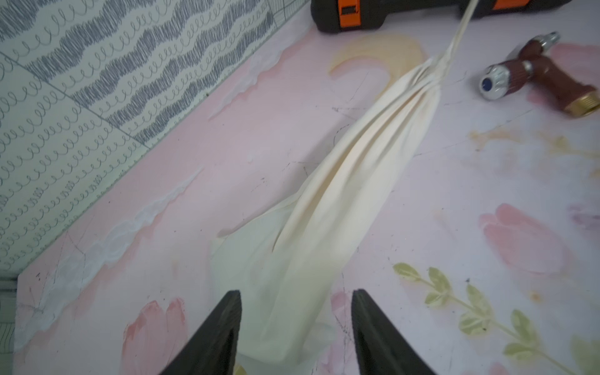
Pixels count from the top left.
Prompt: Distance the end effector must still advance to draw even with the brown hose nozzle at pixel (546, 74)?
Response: 21.0 cm.

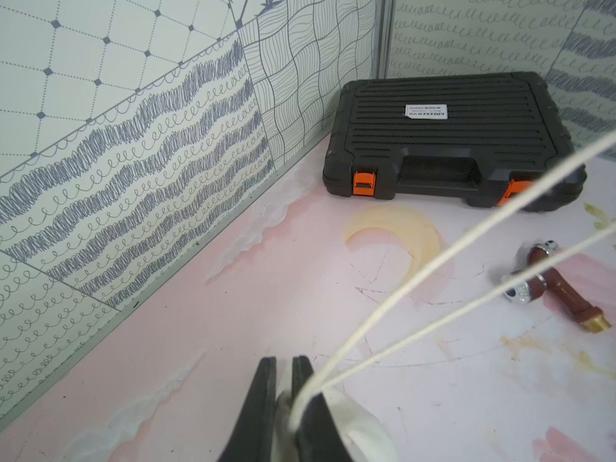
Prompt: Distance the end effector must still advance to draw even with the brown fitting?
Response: 20.6 cm.

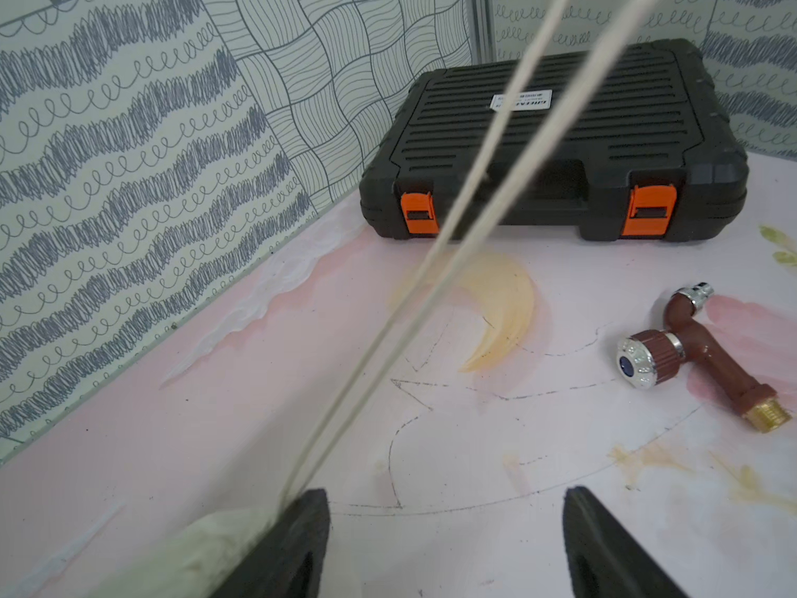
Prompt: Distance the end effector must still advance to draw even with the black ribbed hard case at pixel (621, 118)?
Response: 34.1 cm.

